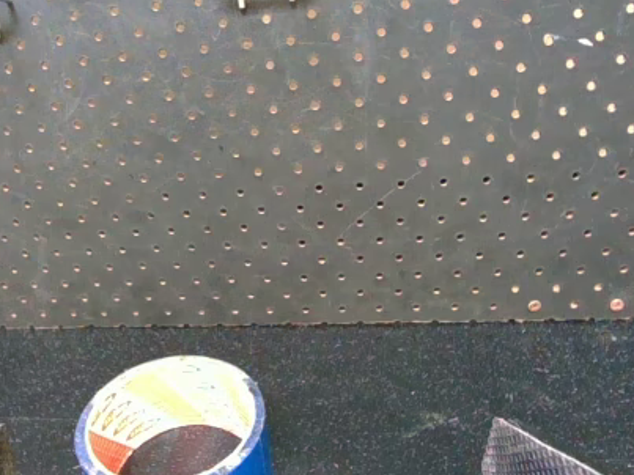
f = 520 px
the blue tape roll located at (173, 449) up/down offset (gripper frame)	down by 15 cm
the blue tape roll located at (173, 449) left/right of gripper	left
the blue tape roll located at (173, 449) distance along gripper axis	14 cm
